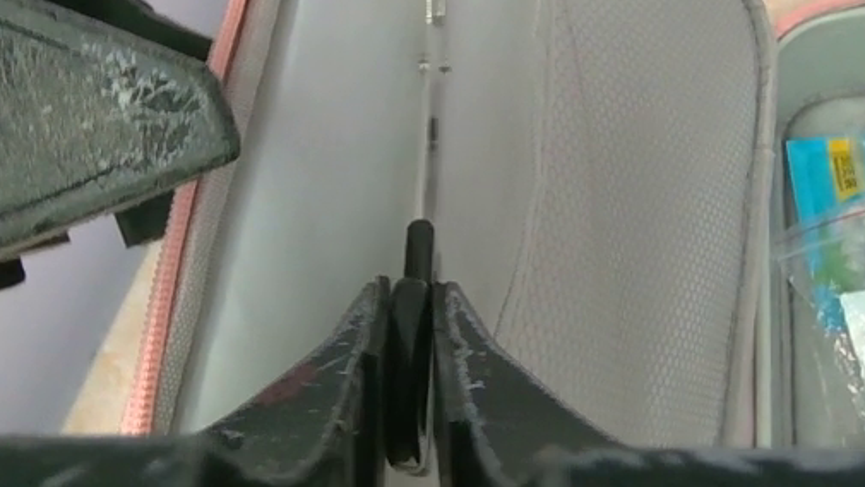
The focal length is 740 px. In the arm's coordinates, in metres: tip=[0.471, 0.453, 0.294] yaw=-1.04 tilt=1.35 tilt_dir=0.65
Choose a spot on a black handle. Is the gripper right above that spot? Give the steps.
Black handle: at (410, 369)
Where the gripper would land: (412, 295)
Gap right in the image ≈ 0.009 m
Gap up in the image ≈ -0.019 m
Image right, in the arm's axes = (cos(yaw), sin(yaw)) = (cos(-1.04), sin(-1.04)) = (0.506, -0.862)
Image up, in the arm's axes = (-sin(yaw), cos(yaw)) = (0.862, 0.506)
Move = gap right × image right + gap up × image up = 0.009 × (0.506, -0.862) + (-0.019) × (0.862, 0.506) = (-0.012, -0.017) m
Target = tip + move = (0.471, 0.453) + (-0.012, -0.017) = (0.459, 0.436) m
Distance to move = √((-0.012)² + (-0.017)²) = 0.021 m
Lined up (within 0.02 m)? 0.021 ≥ 0.02, so no
